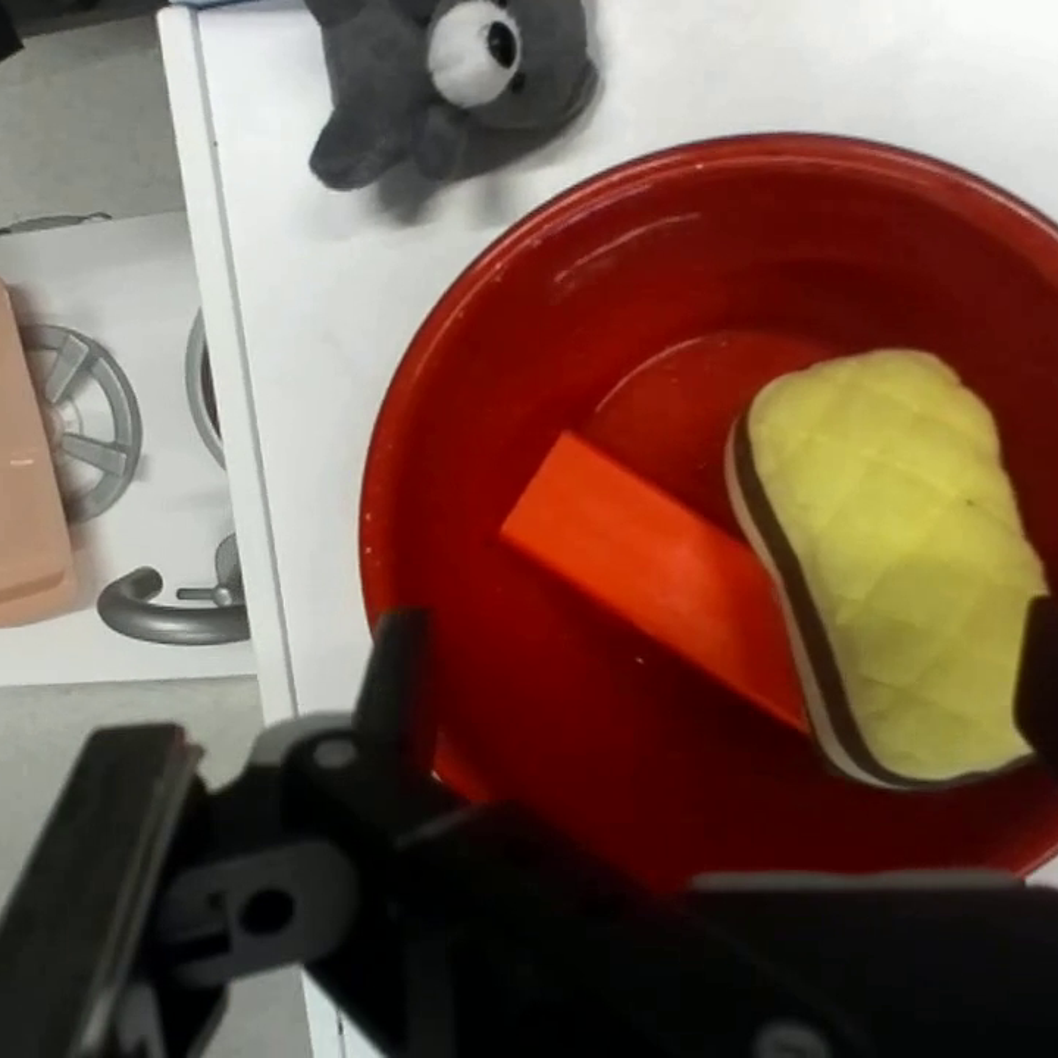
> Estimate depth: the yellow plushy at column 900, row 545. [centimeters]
Approx. 20.2 centimeters
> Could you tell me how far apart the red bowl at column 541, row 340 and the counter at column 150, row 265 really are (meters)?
Approx. 0.518 meters
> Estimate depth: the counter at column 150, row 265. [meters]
Approx. 0.677 meters
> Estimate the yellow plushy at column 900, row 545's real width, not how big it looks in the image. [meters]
Approx. 0.047 meters
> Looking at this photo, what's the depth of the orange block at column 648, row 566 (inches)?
Approx. 9.5 inches
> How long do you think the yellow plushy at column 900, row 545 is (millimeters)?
Approx. 85 millimeters
